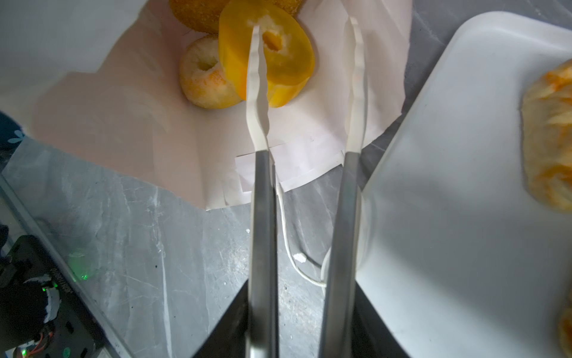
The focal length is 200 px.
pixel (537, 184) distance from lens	15.8 centimeters.
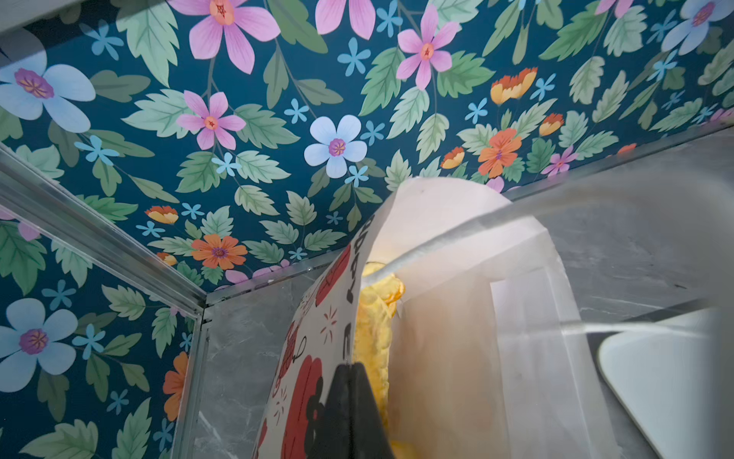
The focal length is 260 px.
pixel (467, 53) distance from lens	30.5 centimeters.
